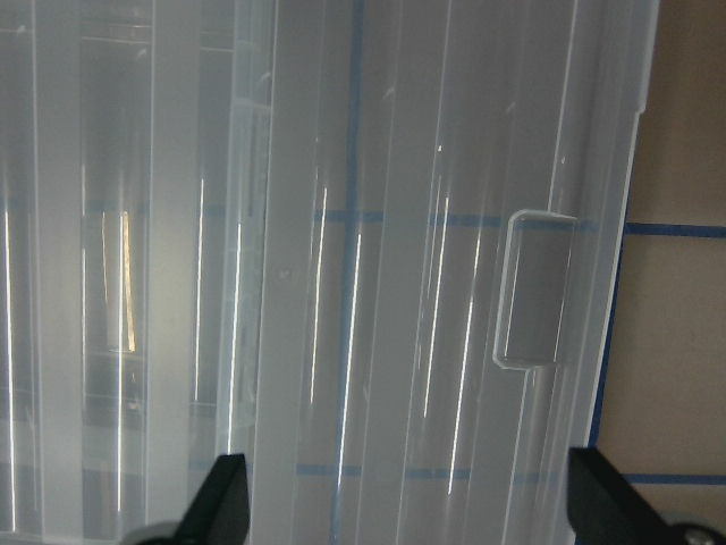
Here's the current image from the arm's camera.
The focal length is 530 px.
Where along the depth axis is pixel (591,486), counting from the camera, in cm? roughly 12.9 centimetres
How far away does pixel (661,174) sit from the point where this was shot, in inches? roughly 18.1 inches
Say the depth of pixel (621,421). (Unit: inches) roughly 19.6 inches
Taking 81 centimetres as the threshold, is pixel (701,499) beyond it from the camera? no
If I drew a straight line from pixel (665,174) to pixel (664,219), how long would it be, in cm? roughly 4.0 centimetres
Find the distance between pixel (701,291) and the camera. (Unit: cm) roughly 47.9 centimetres
